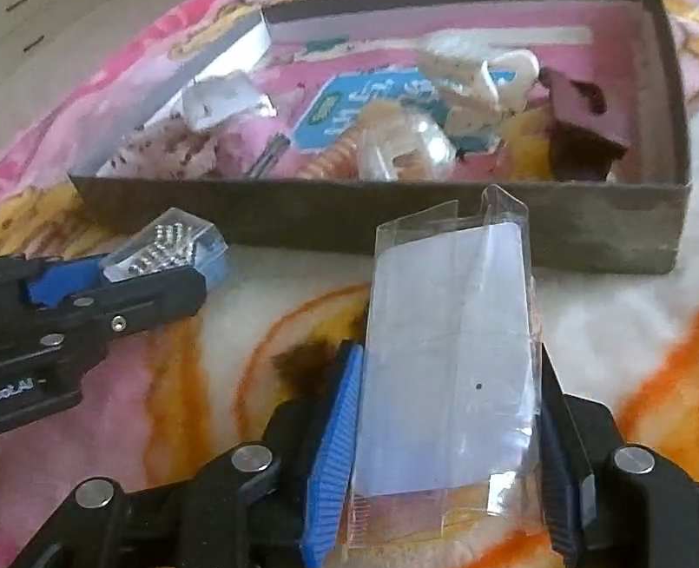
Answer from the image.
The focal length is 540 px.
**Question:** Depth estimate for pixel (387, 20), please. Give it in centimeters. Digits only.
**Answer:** 35.5

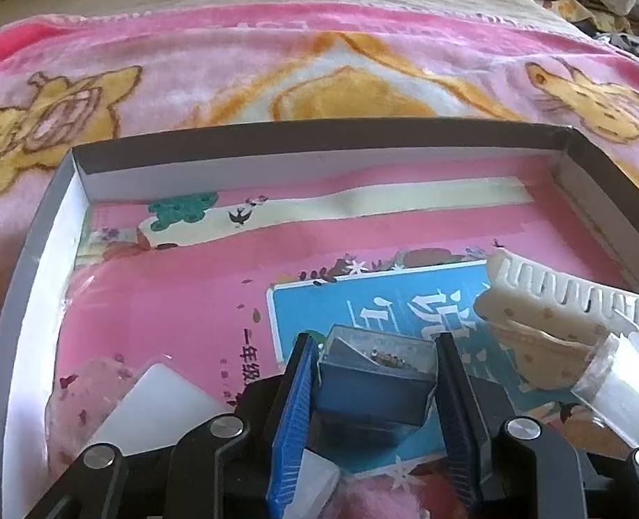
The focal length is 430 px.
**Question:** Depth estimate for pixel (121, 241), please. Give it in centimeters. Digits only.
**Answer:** 19.5

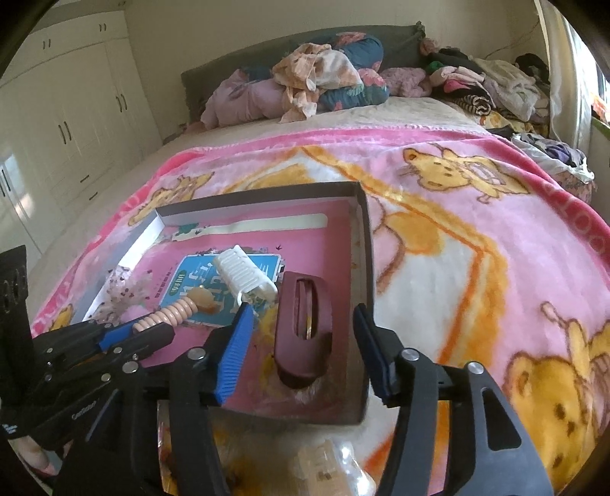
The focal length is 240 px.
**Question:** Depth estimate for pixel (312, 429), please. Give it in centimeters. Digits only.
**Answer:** 10.9

